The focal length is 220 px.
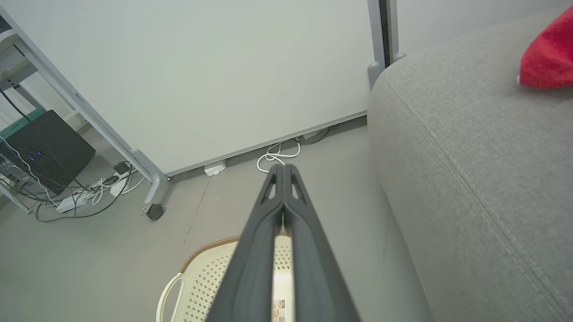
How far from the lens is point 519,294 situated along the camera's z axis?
5.47 inches

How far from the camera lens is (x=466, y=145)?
0.216 metres

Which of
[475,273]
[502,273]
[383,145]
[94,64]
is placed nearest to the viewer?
[502,273]

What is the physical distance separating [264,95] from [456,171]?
0.616 meters

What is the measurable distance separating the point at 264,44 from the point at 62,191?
182.7 centimetres

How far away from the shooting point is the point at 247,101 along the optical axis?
74.7 centimetres

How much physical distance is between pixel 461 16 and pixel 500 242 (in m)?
0.713

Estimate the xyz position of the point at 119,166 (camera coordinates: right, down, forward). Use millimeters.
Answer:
(-972, 40, 1252)

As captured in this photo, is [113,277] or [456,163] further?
[113,277]

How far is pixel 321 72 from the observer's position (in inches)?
27.05

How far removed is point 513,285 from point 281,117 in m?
0.713

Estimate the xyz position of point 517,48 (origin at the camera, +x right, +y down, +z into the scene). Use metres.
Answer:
(0.309, -0.147, 0.266)

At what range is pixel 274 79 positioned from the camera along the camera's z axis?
27.51 inches

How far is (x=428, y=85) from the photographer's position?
305 millimetres

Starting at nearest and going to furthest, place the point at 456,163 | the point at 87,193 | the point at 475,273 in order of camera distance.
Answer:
the point at 475,273, the point at 456,163, the point at 87,193

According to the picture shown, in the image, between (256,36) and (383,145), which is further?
(256,36)

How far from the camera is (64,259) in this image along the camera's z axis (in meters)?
0.895

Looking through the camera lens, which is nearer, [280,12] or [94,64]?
[280,12]

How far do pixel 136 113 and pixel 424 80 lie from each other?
0.864 metres

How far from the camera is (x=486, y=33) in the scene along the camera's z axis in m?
0.335

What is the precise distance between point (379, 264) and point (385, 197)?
18.7 cm

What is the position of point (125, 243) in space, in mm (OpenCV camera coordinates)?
(-624, 329, 831)

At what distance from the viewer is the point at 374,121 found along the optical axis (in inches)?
16.73
